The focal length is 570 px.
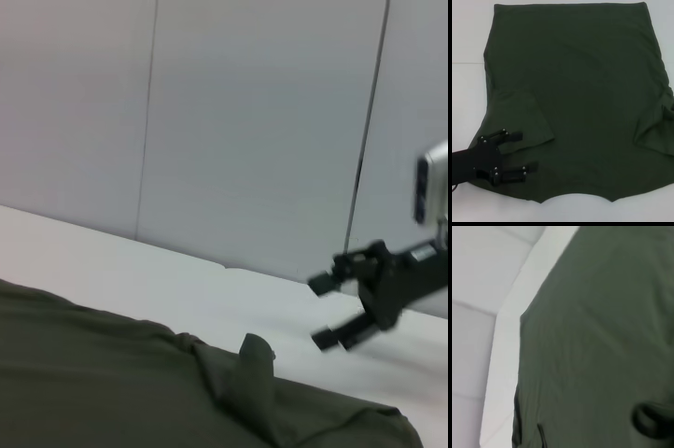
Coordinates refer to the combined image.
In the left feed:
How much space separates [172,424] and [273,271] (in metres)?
0.486

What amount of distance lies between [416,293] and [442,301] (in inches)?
12.00

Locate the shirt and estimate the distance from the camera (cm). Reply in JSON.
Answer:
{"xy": [80, 382], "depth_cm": 49.9}

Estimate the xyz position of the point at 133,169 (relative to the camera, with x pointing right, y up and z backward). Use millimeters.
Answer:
(-159, 96, -1004)

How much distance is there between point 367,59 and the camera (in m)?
0.812

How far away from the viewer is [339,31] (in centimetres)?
82.3

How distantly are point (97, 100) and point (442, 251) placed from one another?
0.688m

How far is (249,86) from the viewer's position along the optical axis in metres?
0.892

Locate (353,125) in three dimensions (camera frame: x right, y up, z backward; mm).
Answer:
(189, 144, -833)

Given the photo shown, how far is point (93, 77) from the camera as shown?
3.320 feet

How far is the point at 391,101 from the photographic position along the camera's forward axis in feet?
2.645

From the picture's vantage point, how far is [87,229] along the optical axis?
1.045 m

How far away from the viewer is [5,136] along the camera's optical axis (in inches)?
43.70

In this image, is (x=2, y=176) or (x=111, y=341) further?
(x=2, y=176)

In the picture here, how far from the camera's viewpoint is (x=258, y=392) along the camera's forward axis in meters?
0.503

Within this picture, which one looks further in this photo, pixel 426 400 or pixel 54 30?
pixel 54 30

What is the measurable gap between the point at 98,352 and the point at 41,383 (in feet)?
0.263

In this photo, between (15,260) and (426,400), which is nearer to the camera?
(426,400)
